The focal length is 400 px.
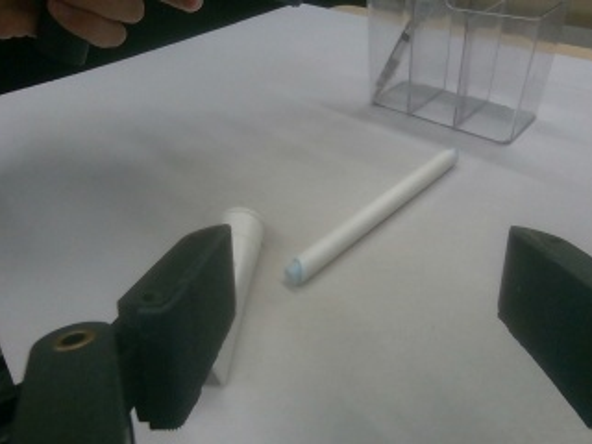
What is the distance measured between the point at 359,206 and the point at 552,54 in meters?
0.174

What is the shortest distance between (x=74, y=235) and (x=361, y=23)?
0.441m

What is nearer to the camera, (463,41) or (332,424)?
(332,424)

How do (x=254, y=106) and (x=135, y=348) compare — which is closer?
(x=135, y=348)

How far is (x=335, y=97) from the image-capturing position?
1.210ft

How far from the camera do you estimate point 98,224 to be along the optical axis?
26.7 cm

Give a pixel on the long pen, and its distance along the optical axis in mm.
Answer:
(374, 213), 227 mm

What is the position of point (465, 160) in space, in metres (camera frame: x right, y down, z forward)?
(0.119, -0.044, 0.273)

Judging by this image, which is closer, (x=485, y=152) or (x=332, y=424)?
(x=332, y=424)

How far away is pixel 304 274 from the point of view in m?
0.203

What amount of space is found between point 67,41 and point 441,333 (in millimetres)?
245

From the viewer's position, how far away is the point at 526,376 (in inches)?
6.16

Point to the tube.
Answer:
(241, 269)

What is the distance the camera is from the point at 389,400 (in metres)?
0.158

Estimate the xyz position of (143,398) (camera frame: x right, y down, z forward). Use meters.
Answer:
(-0.026, 0.031, 0.072)

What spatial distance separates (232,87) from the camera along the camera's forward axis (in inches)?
16.09

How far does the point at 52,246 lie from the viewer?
257mm

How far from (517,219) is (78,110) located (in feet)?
1.305

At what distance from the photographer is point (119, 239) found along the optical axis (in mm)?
254
